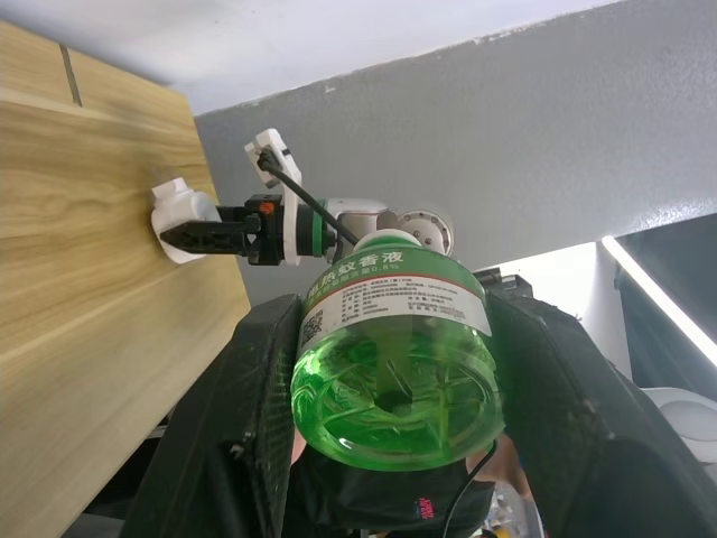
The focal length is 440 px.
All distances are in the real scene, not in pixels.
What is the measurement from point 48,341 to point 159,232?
0.506 feet

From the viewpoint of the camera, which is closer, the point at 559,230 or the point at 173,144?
the point at 173,144

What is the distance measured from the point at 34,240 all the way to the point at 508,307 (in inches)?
10.73

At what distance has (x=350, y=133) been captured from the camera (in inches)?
29.22

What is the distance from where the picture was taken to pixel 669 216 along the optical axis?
85.2cm

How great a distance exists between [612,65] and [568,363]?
811mm

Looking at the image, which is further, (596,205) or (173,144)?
(596,205)

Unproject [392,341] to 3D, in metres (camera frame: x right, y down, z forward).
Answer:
(0.006, 0.013, 0.075)

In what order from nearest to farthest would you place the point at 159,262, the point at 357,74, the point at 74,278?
the point at 74,278, the point at 159,262, the point at 357,74

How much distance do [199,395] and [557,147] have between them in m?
0.82

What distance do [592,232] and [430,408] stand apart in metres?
0.89

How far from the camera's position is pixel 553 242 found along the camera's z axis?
0.86 metres

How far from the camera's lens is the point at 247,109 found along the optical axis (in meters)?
0.72

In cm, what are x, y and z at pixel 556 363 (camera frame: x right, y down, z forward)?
(3.0, 1.5, 6.6)

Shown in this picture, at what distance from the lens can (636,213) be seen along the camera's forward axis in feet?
2.75

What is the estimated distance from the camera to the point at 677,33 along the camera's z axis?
2.245 ft

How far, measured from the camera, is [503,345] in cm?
8.3

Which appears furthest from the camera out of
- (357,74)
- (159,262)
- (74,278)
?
(357,74)

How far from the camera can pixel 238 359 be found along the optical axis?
70mm

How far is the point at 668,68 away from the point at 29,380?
911 millimetres

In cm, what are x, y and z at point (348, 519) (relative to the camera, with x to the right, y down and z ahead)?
(-1.4, 51.3, 88.0)

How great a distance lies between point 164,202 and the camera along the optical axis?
1.265ft
